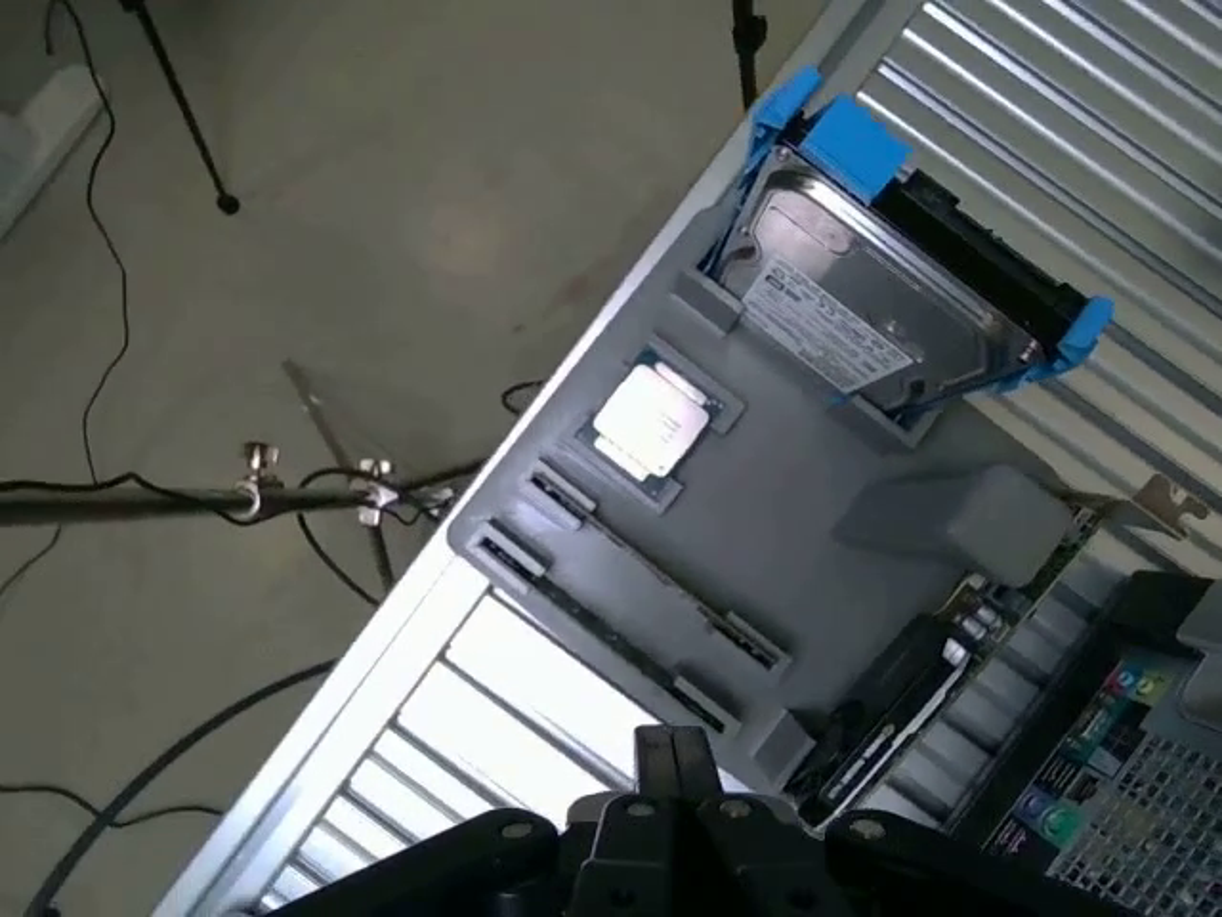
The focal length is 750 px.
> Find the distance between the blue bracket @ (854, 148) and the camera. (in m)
It's roughly 0.207 meters from the lens.
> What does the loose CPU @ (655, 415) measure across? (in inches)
Roughly 1.7 inches.
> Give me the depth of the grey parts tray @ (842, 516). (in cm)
The depth is 35.4 centimeters.
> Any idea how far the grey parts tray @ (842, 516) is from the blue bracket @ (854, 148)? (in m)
It's about 0.189 meters.
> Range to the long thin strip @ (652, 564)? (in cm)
35.1 centimeters, roughly.
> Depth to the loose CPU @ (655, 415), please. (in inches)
That's 13.5 inches.
